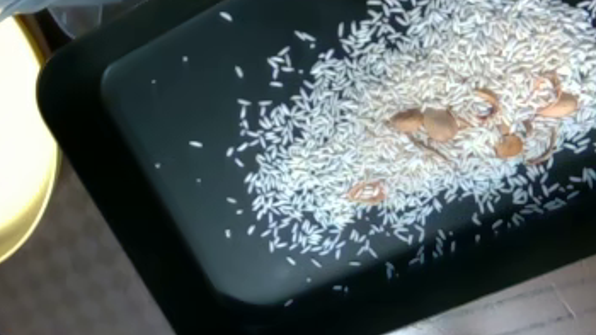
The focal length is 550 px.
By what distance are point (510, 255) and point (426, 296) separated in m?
0.047

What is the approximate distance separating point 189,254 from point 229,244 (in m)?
0.024

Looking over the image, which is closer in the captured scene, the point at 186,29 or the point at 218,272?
the point at 186,29

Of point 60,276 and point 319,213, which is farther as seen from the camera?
point 60,276

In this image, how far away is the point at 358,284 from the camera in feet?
0.982

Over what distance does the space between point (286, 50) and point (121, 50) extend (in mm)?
83

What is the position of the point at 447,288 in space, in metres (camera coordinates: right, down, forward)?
(0.077, 0.062, 0.277)

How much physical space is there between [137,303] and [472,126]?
21.3 centimetres

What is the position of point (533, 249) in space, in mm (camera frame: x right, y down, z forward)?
(119, 41, 269)

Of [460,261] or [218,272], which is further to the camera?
[218,272]

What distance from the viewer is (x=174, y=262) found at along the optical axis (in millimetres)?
304

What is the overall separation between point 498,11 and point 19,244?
0.272m

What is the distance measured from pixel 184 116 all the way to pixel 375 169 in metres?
0.102

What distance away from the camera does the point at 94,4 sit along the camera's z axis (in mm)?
280

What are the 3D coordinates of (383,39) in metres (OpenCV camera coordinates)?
(0.041, -0.061, 0.265)

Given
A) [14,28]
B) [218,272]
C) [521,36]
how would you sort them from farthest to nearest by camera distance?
[218,272]
[14,28]
[521,36]

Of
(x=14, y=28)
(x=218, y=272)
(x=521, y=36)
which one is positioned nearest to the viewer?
(x=521, y=36)

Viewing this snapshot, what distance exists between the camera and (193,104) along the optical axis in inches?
11.45

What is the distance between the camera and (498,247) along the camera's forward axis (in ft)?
0.914

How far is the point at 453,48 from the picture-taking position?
260 millimetres

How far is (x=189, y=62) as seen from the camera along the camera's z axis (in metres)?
0.285

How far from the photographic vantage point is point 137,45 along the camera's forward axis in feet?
0.942

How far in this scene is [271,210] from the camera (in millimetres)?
297
